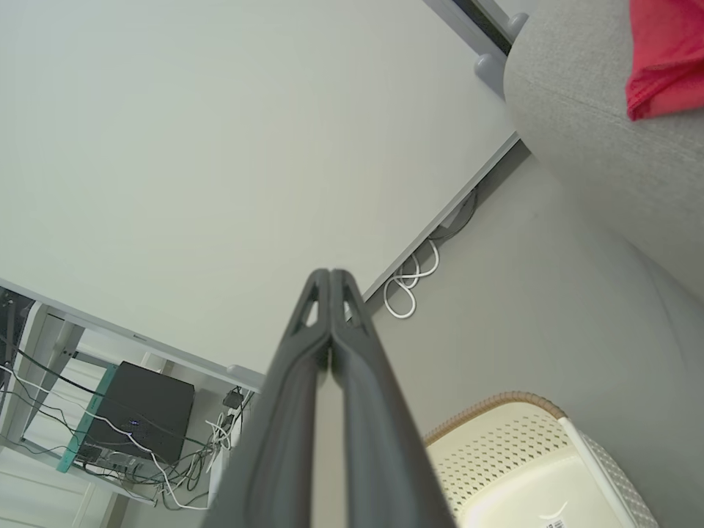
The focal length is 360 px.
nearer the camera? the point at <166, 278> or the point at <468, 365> Going with the point at <468, 365>.
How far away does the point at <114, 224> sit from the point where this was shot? Estimated at 71.9 cm.
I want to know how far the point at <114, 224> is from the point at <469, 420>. ~75.2 cm
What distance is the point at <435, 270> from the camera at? Around 85.4 cm.
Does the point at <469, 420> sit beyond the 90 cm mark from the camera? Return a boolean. False
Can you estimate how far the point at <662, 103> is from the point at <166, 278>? Somewhere around 87.1 cm.
